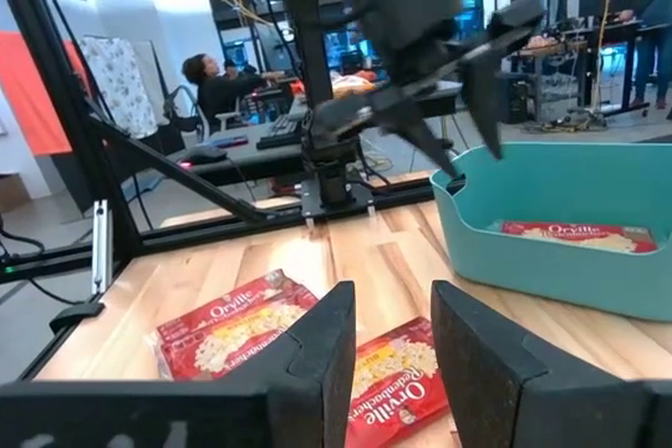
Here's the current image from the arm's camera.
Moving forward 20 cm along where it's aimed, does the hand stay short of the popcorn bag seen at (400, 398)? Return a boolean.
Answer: False
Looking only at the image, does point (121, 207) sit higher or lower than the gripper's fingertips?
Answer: In the image, point (121, 207) appears higher than the gripper's fingertips.
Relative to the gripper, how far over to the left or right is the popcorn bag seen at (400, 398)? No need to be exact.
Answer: Should be 2 cm to the right.
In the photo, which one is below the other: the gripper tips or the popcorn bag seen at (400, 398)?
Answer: In the photo, the popcorn bag seen at (400, 398) is below the gripper tips.
